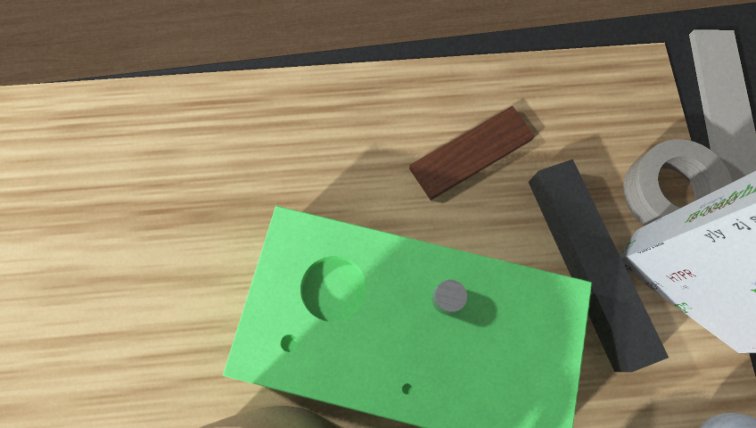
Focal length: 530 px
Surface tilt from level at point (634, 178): 90°
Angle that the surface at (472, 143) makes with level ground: 0°
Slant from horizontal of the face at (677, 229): 90°
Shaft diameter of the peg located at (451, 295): 0.6 in
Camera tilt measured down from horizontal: 74°
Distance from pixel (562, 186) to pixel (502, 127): 2.0 in
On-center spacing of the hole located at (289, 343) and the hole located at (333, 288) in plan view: 1.3 in
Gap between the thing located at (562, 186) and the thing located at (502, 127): 0.8 in
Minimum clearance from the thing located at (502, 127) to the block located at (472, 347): 1.4 in
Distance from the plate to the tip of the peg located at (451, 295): 0.5 in
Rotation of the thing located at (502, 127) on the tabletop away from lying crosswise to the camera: 32°
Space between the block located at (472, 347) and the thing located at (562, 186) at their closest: 0.3 in
